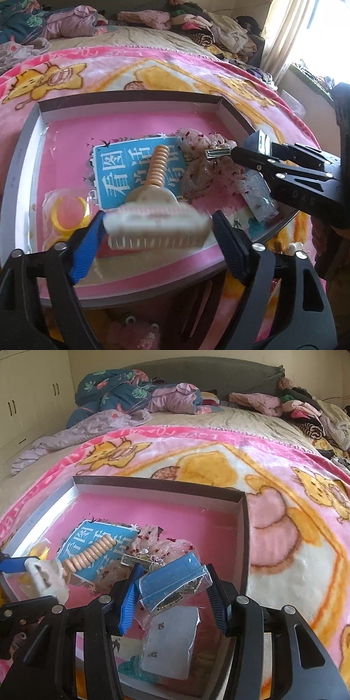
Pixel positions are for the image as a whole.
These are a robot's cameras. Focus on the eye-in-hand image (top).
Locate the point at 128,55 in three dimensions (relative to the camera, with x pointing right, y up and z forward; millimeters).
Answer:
(-131, 367, 397)

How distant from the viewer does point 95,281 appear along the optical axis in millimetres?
100

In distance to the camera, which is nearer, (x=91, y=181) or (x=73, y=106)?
(x=91, y=181)

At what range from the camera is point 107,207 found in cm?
14.1

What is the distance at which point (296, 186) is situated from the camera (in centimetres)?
9.4

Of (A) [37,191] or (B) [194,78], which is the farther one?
(B) [194,78]

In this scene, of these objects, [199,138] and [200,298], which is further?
[199,138]

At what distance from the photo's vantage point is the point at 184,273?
0.415 ft

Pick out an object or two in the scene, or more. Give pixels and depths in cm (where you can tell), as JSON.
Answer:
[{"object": "shallow pink-lined box", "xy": [129, 98], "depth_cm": 21.0}, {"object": "peach spiral tie", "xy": [157, 167]}, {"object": "blue card", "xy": [132, 172], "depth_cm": 16.8}, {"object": "lace bow clip", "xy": [202, 161]}, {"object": "yellow ring packet", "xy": [67, 212]}, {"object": "dark clip", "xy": [194, 307], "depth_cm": 10.4}]

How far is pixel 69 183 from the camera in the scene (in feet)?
0.468

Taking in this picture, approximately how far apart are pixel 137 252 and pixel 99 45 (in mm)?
775

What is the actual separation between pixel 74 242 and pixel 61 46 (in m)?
0.894

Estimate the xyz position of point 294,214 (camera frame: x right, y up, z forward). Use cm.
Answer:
(14.1, -4.6, 15.2)

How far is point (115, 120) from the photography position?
21.0cm

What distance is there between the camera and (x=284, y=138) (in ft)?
1.129

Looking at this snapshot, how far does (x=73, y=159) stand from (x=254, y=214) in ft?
0.710

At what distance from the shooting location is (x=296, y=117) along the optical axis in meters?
0.445

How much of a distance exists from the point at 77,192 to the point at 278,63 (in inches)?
75.25
